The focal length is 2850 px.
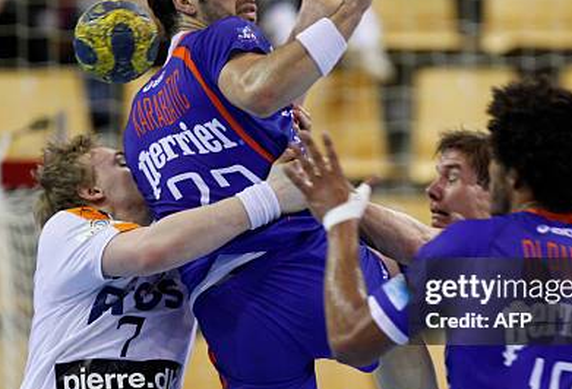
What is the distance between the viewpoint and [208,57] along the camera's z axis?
933 centimetres

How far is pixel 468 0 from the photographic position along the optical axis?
70.7 feet

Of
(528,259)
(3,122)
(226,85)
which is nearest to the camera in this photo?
(528,259)

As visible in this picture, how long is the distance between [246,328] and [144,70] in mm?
1360

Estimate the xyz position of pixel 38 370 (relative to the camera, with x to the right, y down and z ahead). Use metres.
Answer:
(-0.83, 0.59, 9.56)

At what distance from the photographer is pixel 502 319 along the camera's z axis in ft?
24.9

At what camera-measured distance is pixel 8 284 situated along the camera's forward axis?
575 inches

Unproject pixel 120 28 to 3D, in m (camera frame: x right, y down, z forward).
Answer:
(-0.58, -0.58, 10.03)

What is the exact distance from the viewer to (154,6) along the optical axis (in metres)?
10.4

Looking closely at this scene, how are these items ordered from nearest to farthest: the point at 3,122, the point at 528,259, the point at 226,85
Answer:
the point at 528,259, the point at 226,85, the point at 3,122

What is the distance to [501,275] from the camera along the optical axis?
7.57 metres

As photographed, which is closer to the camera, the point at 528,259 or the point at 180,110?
the point at 528,259

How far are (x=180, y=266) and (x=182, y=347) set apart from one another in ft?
1.25

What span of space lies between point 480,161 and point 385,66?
32.8 feet

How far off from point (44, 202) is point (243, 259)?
1.15 m

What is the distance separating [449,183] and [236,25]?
104cm

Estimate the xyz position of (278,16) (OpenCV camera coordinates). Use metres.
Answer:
(-0.05, -1.14, 18.30)

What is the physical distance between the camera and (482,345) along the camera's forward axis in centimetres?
754

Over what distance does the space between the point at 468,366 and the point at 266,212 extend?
5.02 feet

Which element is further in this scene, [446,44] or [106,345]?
[446,44]

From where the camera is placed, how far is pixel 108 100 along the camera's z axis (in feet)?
60.5

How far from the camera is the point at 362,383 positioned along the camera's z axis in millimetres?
17946

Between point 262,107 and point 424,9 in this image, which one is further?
point 424,9
